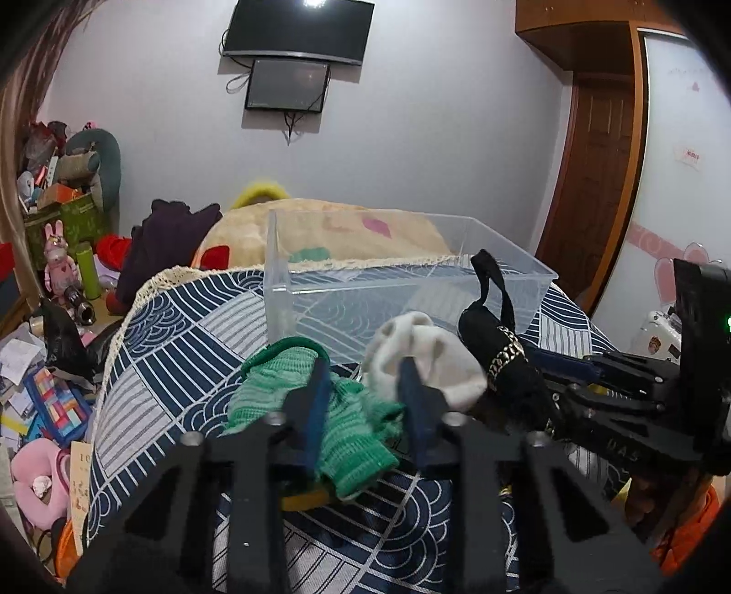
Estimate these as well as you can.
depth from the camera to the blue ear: I can't answer that: there isn't a blue ear in the photo.
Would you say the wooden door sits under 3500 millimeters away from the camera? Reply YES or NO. YES
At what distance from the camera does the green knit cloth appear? 96 millimeters, roughly.
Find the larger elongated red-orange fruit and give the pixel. I can't find the larger elongated red-orange fruit in this picture.
